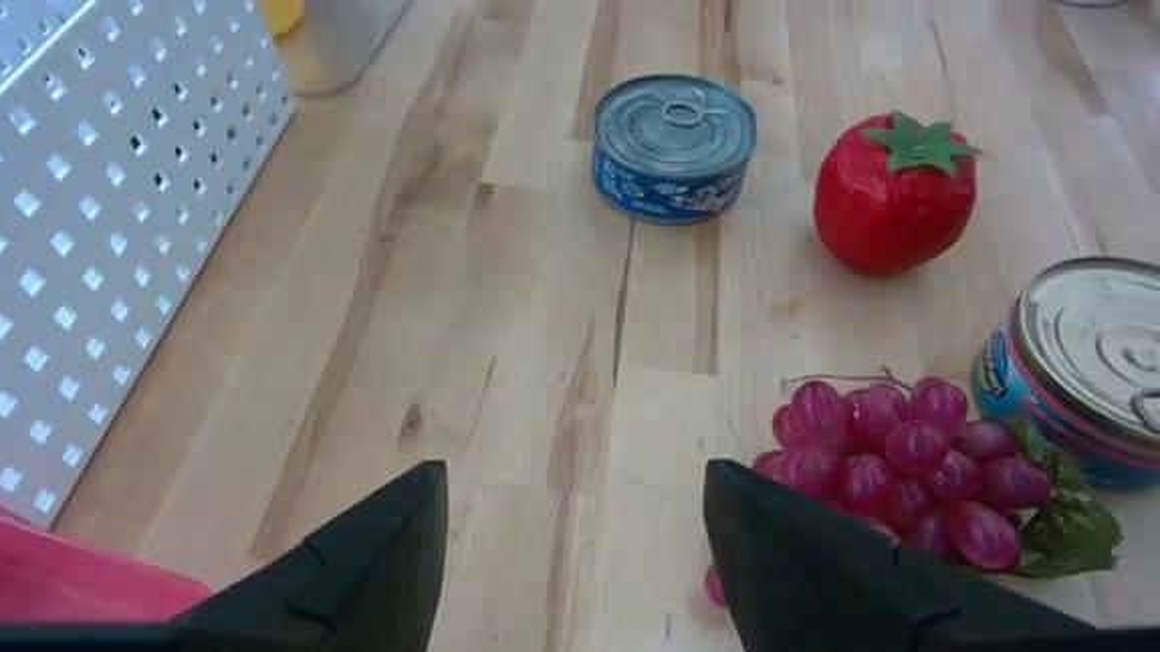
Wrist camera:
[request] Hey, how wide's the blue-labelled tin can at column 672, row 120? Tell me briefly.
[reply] About 0.077 metres, judging by the image.
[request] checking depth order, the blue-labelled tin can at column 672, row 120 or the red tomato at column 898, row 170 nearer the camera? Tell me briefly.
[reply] The red tomato is closer to the camera.
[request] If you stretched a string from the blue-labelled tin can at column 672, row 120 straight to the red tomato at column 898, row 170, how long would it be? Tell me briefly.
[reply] They're about 0.110 metres apart.
